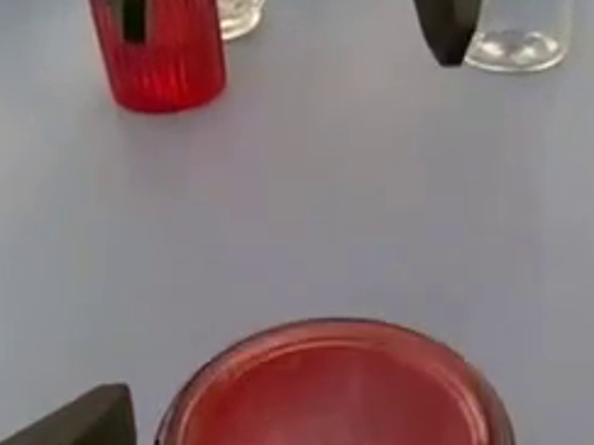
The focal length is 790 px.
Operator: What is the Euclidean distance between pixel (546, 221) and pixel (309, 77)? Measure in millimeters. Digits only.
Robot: 160
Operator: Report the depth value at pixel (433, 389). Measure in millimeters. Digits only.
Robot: 100
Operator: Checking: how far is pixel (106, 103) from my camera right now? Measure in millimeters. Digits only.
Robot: 401
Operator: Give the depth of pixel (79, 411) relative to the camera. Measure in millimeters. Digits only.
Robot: 93
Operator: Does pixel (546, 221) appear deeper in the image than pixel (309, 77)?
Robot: no
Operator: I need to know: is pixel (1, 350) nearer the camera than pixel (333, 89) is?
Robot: yes
